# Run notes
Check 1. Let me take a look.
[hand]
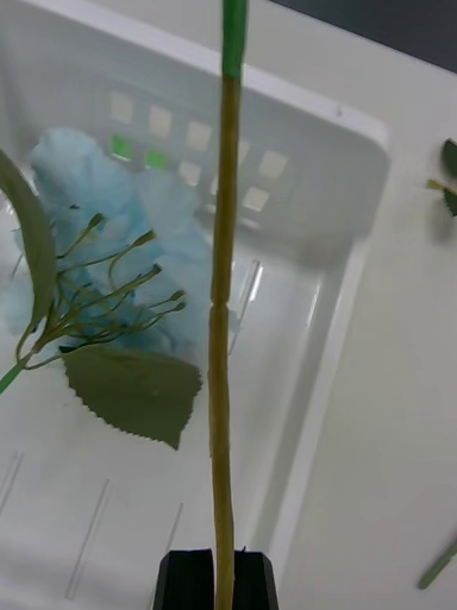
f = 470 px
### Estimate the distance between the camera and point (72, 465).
29.3 cm.

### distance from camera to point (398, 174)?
40.9 cm.

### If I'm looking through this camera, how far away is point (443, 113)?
43.5 cm.

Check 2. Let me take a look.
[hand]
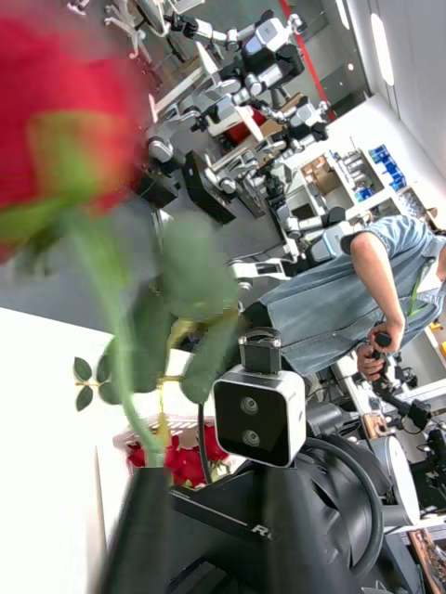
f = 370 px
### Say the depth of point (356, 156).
574.5 cm.

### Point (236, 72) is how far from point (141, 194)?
105.5 cm.

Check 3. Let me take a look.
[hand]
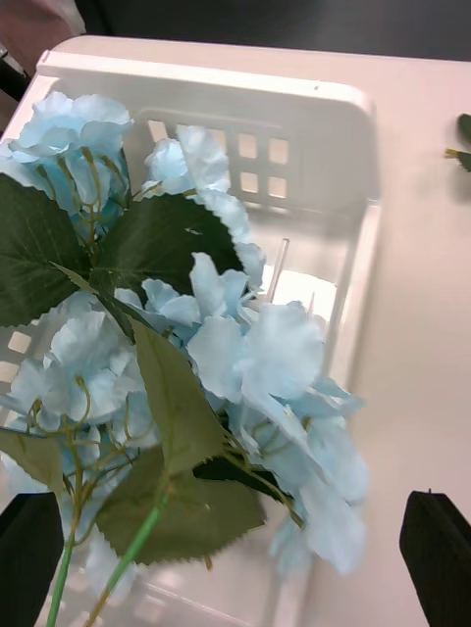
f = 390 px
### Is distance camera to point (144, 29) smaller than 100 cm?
No.

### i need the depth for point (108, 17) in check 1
25.0 cm.

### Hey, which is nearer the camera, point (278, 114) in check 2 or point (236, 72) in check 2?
Point (236, 72) in check 2.

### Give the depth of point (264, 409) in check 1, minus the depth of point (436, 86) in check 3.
-6.6 cm.

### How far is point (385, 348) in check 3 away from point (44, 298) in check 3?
25.1 cm.

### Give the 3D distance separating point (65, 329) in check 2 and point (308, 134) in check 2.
347.6 cm.

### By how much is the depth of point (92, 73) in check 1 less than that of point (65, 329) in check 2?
37.4 cm.

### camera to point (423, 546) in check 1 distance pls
33.0 cm.

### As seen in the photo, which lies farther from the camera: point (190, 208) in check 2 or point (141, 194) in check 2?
Point (190, 208) in check 2.

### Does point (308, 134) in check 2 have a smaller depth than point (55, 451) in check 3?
No.

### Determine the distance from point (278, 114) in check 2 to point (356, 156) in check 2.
267.5 cm.

